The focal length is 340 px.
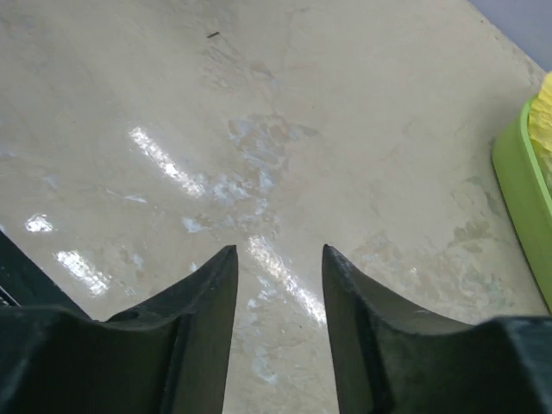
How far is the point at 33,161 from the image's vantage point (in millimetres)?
373

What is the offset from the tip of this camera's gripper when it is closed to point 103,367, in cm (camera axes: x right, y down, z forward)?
(-2.0, 0.0, -11.0)

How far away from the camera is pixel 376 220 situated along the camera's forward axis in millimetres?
431

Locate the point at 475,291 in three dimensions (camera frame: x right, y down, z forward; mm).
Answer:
(249, 103, 434)

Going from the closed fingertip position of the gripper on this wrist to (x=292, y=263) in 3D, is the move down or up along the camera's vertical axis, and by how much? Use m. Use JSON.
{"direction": "down", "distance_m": 0.042}

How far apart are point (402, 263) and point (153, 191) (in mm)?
313

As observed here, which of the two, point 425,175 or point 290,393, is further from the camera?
point 425,175

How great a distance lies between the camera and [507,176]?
447 millimetres

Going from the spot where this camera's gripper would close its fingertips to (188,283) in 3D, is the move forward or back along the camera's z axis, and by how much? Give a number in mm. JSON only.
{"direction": "back", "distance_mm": 49}

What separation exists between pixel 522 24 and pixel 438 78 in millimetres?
174

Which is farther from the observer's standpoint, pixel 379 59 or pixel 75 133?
pixel 379 59

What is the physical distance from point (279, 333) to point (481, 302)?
0.265 meters

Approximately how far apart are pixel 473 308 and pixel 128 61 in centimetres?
53.5

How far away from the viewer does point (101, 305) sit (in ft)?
1.161

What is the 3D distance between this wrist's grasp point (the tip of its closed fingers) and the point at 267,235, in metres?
0.253

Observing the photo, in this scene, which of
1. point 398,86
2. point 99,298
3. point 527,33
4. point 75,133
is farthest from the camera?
point 527,33

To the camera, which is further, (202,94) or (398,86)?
(398,86)

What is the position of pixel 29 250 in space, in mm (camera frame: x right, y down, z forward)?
(-267, 40, 353)

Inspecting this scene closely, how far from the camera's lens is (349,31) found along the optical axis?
0.488 m

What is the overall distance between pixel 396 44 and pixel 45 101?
472 mm

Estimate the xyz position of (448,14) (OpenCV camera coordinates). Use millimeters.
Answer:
(261, -313, 530)

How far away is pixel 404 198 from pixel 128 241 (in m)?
0.341

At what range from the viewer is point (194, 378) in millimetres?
65

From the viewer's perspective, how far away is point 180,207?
391mm

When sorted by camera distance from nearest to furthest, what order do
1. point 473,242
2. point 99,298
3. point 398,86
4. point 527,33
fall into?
point 99,298 < point 473,242 < point 398,86 < point 527,33

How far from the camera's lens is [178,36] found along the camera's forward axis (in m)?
0.437

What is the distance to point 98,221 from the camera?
372 millimetres
